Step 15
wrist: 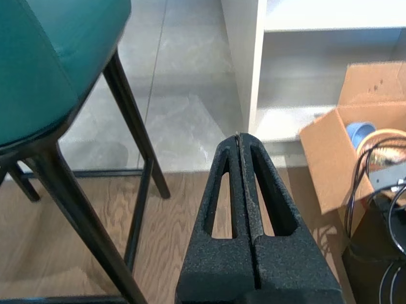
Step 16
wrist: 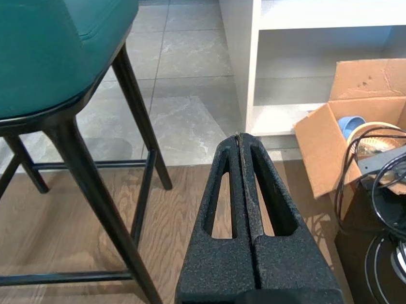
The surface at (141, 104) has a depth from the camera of 0.767m.
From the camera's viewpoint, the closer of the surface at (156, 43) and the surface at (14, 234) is the surface at (14, 234).
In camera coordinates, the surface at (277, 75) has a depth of 1.257m.
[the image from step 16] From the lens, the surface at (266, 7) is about 0.846m away.
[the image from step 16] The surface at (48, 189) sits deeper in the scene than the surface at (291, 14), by 0.216m.
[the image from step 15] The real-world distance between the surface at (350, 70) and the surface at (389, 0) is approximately 0.206m.
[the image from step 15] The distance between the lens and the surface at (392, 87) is 0.814m.
